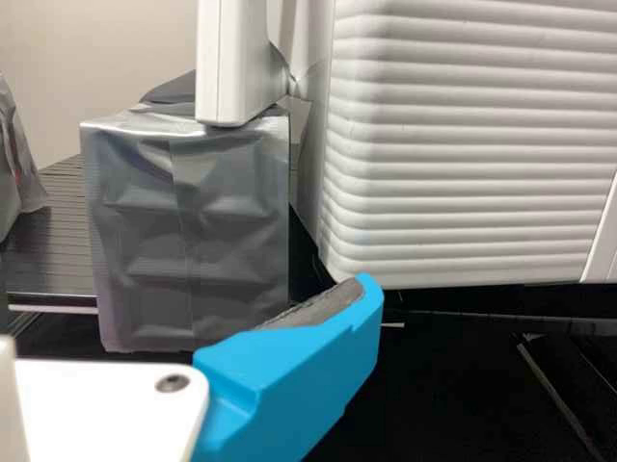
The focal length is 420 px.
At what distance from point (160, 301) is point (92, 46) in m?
0.77

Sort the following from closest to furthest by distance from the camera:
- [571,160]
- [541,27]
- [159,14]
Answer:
[541,27]
[571,160]
[159,14]

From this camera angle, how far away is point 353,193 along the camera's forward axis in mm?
183

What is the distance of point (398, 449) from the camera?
0.49 meters

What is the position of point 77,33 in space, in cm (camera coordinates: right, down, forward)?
(-43.2, -37.3, 79.8)

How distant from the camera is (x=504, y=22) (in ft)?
0.52

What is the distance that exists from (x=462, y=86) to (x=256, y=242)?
4.48 inches

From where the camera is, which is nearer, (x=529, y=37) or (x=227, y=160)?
(x=529, y=37)

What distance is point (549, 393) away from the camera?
21.69 inches

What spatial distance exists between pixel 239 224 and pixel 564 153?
0.15 metres

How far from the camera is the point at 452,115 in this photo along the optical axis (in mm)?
169

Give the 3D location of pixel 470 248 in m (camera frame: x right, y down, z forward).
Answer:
(0.075, 0.008, 0.195)

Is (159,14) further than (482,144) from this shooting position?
Yes

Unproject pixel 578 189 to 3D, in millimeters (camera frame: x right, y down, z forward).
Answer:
(117, -18, 184)

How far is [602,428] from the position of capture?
1.690 ft

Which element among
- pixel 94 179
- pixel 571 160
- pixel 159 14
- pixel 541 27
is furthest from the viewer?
pixel 159 14

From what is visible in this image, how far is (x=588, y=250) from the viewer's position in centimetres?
19.5

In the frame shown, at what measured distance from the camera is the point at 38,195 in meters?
0.42

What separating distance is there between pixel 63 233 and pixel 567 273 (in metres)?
0.38

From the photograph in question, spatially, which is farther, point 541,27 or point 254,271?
point 254,271

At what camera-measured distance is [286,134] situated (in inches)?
7.27

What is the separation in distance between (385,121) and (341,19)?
0.04 m

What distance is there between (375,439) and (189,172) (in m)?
0.43
